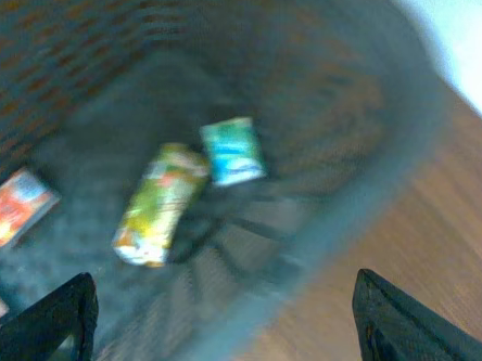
<question>Which is closer, the grey basket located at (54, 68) or the green packet located at (175, 178), to the gripper fingertips?</question>
<answer>green packet</answer>
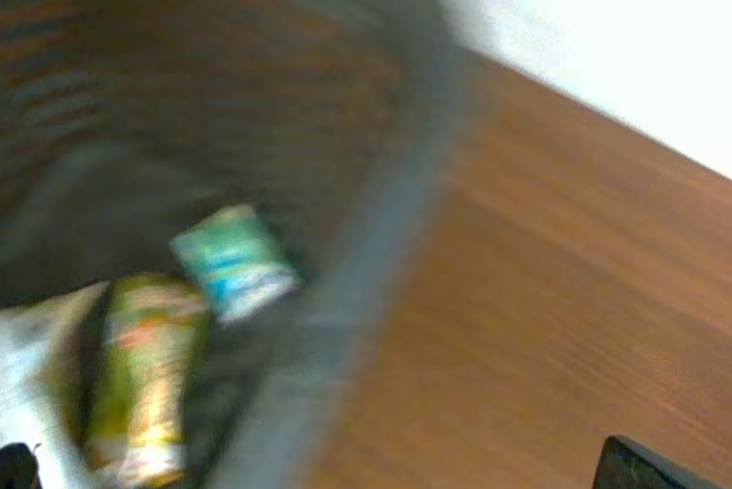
<question>Which is closer, the green packet located at (159, 308) or the grey basket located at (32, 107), to the gripper fingertips?</question>
<answer>green packet</answer>
